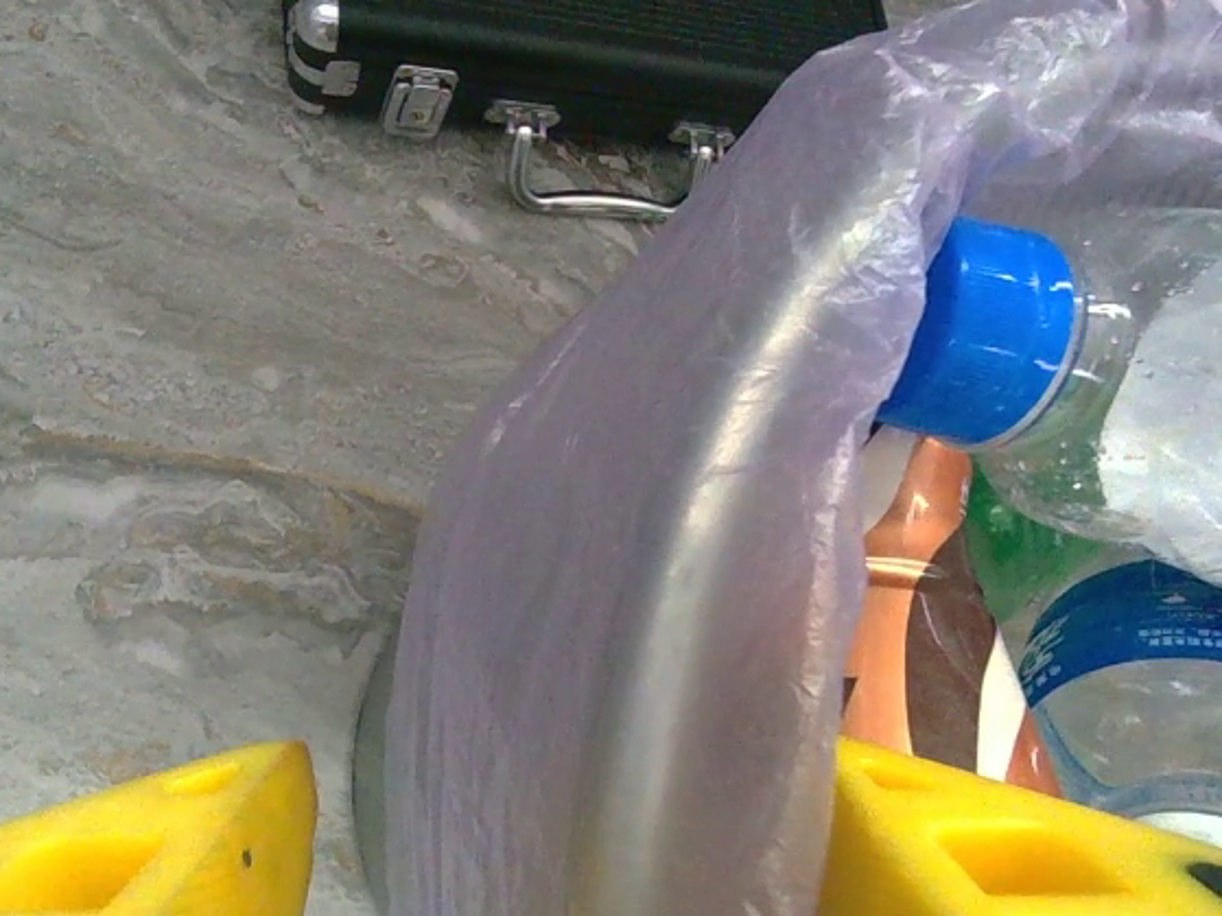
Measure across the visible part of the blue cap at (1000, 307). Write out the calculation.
Physical size ≈ 2.9 cm
Endpoints: (954, 442), (1027, 232)
Size in the image = √((1027 - 954)² + (442 - 232)²) = 222 px
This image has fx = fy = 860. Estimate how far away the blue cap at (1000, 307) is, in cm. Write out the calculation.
Depth = focal length · physical size / size in the image = 860 · 2.9 / 222 = 11.2 cm
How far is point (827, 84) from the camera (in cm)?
9.7
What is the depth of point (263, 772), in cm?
8.0
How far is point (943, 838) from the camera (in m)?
0.07
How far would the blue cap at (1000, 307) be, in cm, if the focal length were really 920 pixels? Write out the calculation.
Depth = focal length · physical size / size in the image = 920 · 2.9 / 222 = 12.0 cm
